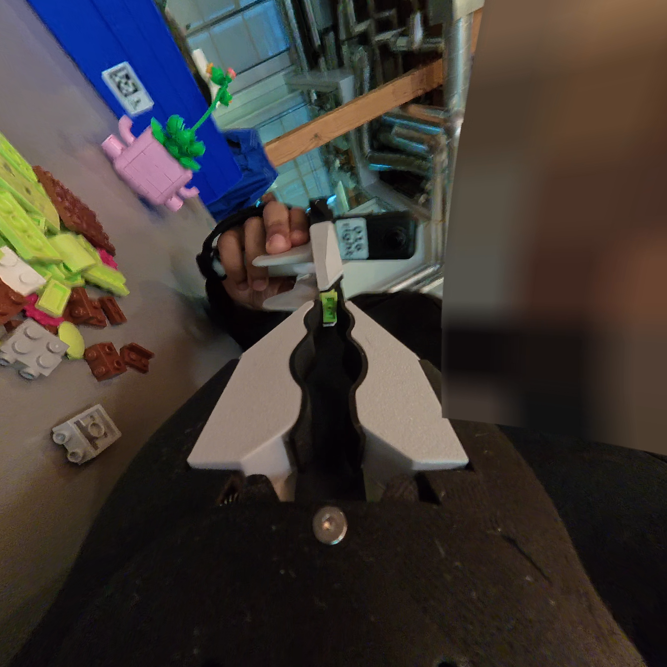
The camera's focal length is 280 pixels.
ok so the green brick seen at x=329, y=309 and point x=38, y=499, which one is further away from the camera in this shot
The green brick seen at x=329, y=309
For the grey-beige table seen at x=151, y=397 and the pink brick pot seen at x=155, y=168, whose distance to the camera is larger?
The pink brick pot
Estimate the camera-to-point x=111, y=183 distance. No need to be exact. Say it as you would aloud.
Twenty-four centimetres
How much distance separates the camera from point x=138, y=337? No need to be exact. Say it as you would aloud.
Seventeen centimetres
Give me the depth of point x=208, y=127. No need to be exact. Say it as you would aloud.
Thirty-seven centimetres
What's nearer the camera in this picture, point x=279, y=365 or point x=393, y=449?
Point x=393, y=449
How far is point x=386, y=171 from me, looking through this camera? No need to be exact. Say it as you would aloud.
Four hundred fifteen centimetres
